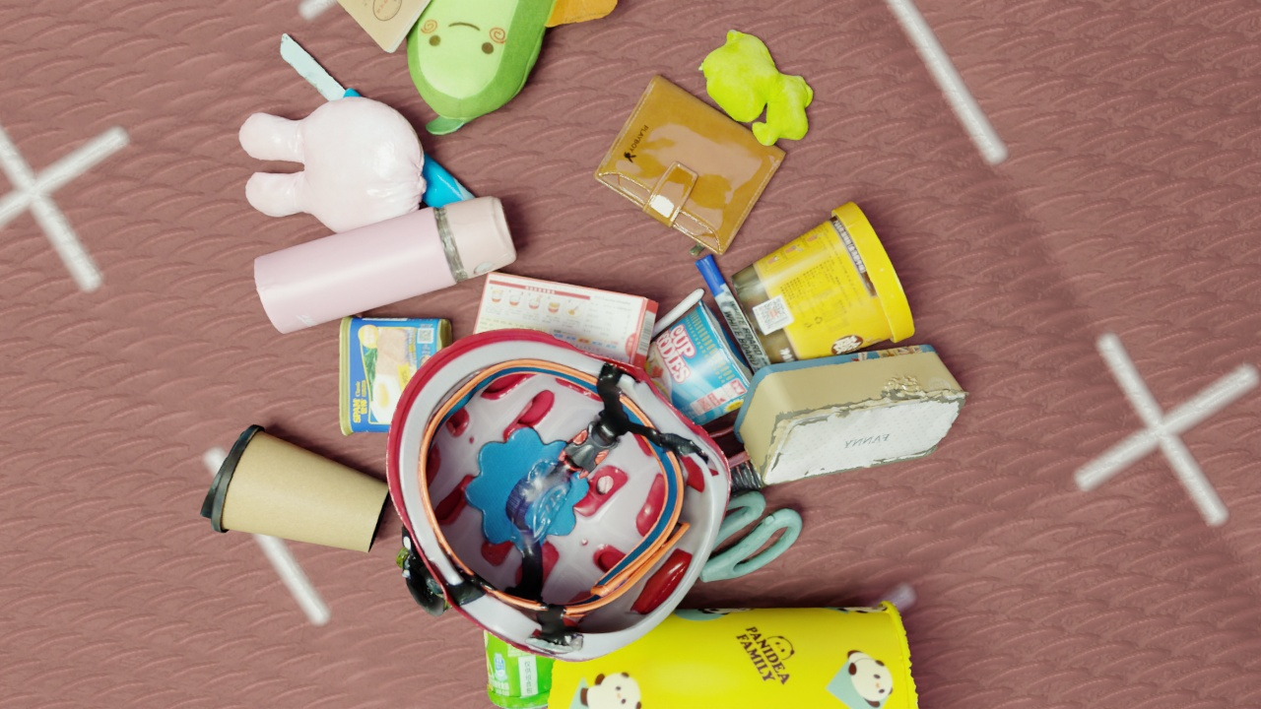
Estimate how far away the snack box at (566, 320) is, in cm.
73.9
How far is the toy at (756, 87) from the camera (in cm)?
75.8
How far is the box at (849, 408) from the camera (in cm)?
71.5
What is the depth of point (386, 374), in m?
0.737
